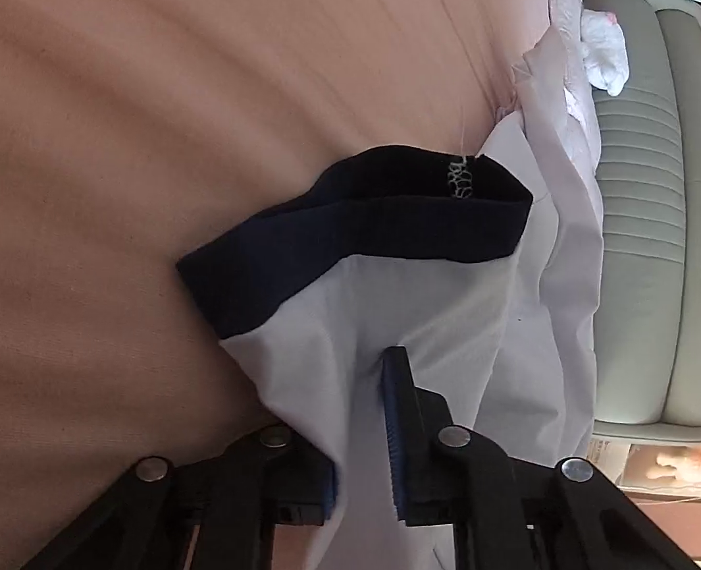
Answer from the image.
Operator: Can you tell how far the spot at (681, 344) is from the camera, in inches? Number only.
Robot: 35.0
Operator: Camera-to-spot at (142, 55) range, in inches? Number only.
Robot: 2.4
Operator: What's the as-the-crow-flies distance from the spot at (330, 226) to the spot at (681, 344), in inches? Number only.
Robot: 49.8
Operator: What is the distance between the camera and the spot at (79, 331), in inches? Number only.
Robot: 2.3
Operator: The spot at (228, 441) — depth, in inches? Number only.
Robot: 3.6
